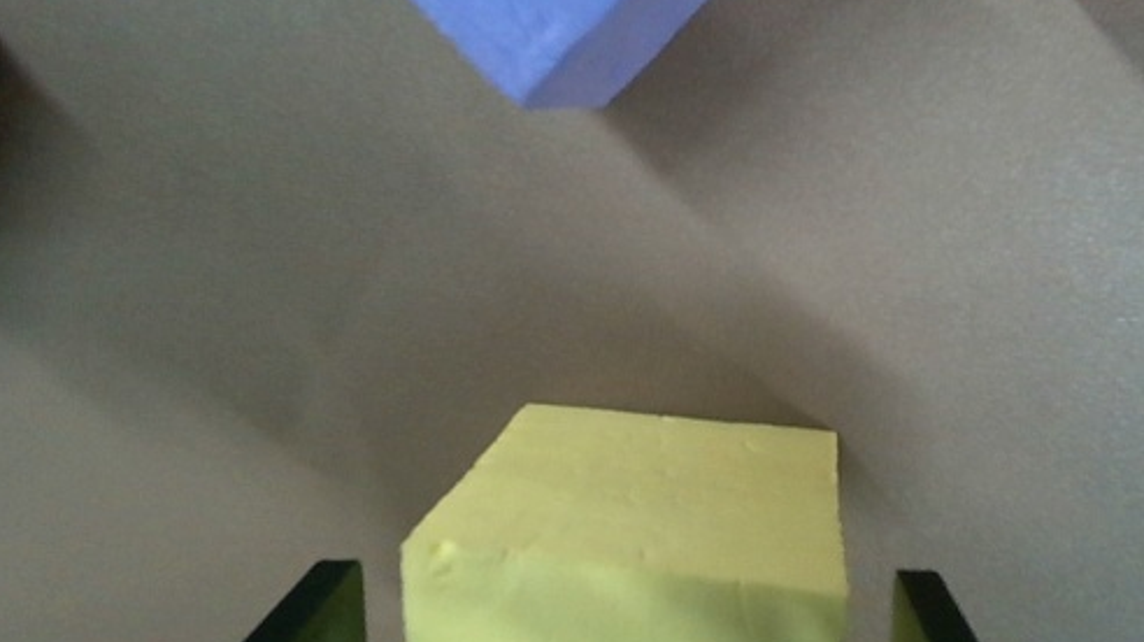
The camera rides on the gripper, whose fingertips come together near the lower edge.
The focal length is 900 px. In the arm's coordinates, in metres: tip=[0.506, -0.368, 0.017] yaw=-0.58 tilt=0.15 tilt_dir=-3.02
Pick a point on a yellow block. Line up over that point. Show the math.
Yellow block: at (626, 629)
Going straight down, the gripper lands at: (629, 616)
Error right in the image ≈ 0.006 m
Error up in the image ≈ 0.020 m
Image right, in the arm's axes = (cos(yaw), sin(yaw)) = (cos(-0.58), sin(-0.58)) = (0.836, -0.548)
Image up, in the arm's axes = (-sin(yaw), cos(yaw)) = (0.548, 0.836)
Move = error right · image right + error up · image up = 0.006 · (0.836, -0.548) + 0.020 · (0.548, 0.836) = (0.016, 0.013) m
Goal = tip + move = (0.506, -0.368) + (0.016, 0.013) = (0.522, -0.355) m
Length of the move = √(0.016² + 0.013²) = 0.021 m
Lined up to begin with (within 0.02 m)? 0.021 ≥ 0.02, so no
